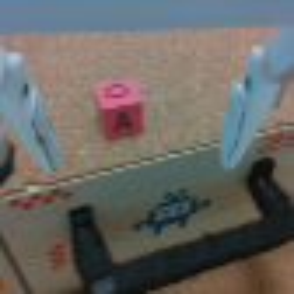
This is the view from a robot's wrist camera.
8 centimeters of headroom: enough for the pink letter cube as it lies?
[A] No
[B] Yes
[B]
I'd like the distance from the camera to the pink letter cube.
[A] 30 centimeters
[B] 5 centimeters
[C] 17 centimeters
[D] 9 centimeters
[A]
